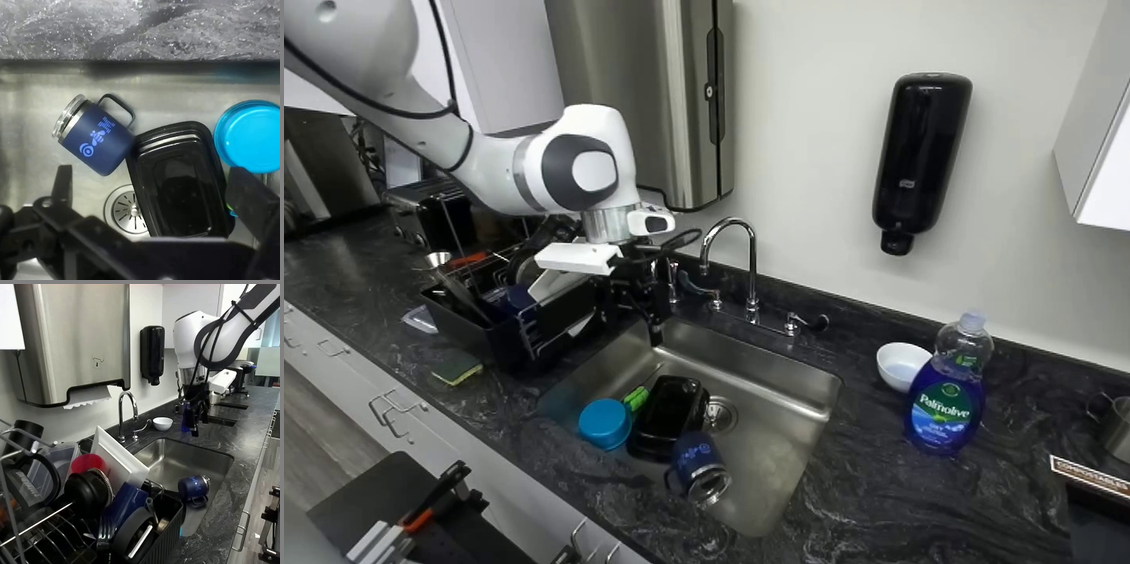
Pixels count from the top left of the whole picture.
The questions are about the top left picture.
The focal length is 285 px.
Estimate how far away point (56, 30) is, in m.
0.356
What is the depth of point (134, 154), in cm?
47.7
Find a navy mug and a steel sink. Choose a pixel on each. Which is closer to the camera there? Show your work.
Navy mug: pixel (98, 143), depth ≈ 43.5 cm
Steel sink: pixel (25, 167), depth ≈ 55.7 cm
Depths: 43.5 < 55.7
Answer: navy mug
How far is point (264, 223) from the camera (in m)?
0.128
